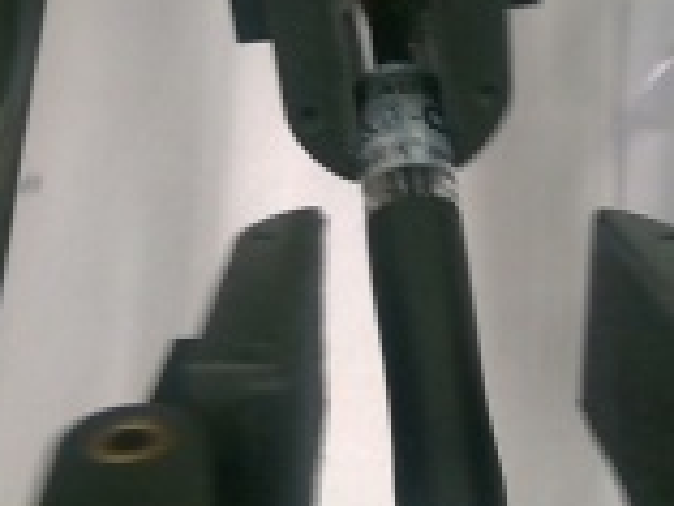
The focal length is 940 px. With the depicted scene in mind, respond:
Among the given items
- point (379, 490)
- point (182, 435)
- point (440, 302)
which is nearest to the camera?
point (182, 435)

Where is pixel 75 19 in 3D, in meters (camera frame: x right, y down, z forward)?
(-0.067, -0.060, 0.240)

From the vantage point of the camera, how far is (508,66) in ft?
0.323

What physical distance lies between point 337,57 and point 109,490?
5.3cm

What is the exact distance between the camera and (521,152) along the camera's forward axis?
22.8cm

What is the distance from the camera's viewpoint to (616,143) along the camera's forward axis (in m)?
0.228

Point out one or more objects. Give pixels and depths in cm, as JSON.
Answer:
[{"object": "pen", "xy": [431, 358], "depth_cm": 8.8}]

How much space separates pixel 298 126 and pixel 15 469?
0.153 metres

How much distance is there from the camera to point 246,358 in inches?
2.87

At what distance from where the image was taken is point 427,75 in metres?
0.104

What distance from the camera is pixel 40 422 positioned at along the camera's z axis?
22.2 cm

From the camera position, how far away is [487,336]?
0.724ft

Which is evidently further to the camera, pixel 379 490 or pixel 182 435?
pixel 379 490

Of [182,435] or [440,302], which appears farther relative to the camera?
[440,302]

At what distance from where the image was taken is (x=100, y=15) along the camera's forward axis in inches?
9.45

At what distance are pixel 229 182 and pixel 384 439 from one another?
0.072 metres

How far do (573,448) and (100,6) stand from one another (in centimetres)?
16.1

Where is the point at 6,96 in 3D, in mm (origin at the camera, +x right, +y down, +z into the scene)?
(-97, -46, 276)
